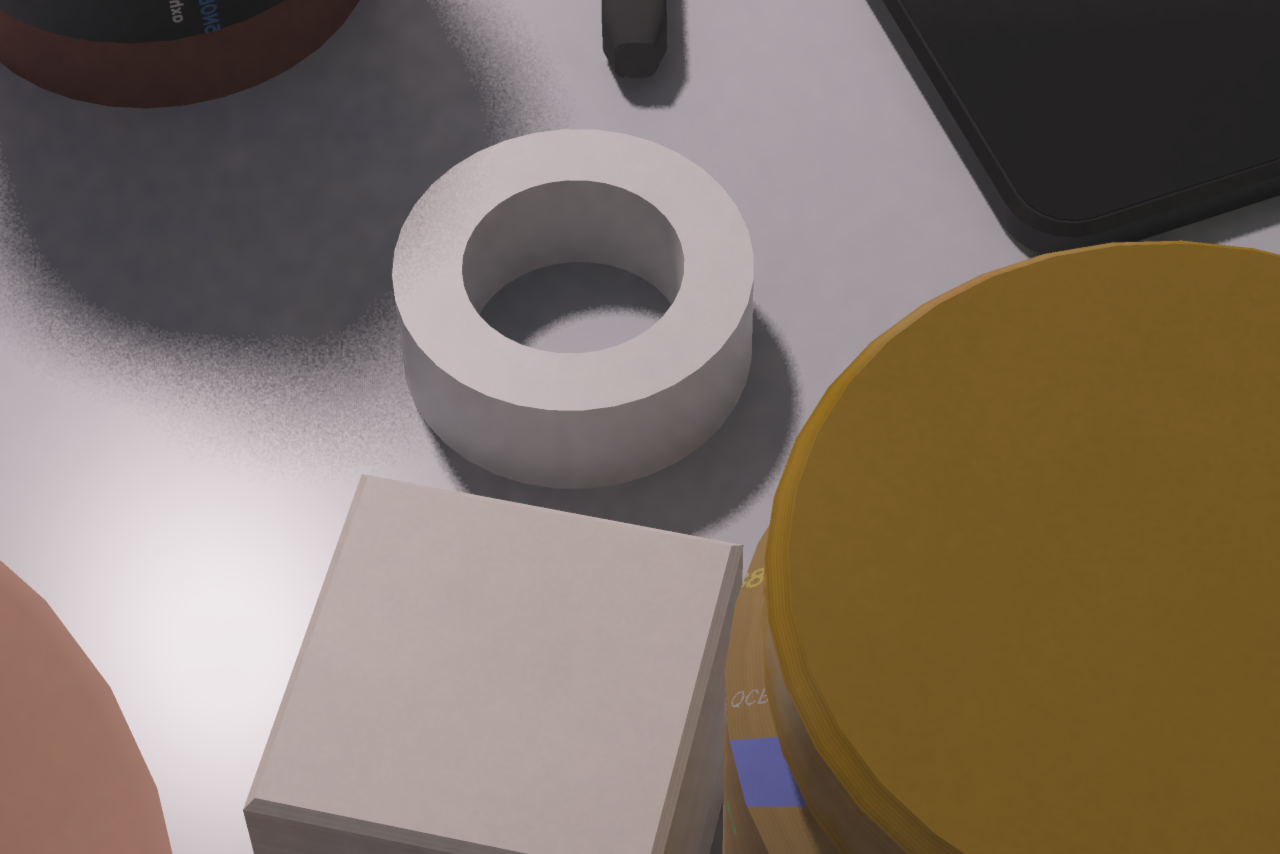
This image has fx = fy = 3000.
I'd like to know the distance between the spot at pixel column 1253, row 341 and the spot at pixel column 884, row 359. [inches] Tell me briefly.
~1.3 inches
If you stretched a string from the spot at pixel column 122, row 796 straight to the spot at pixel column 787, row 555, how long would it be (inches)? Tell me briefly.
Roughly 6.0 inches in a straight line.
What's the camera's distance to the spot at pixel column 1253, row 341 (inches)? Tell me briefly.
It's roughly 10.3 inches from the lens.
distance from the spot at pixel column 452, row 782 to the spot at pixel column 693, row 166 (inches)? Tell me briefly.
5.0 inches or so.
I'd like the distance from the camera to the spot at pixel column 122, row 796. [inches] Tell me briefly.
That's 14.8 inches.
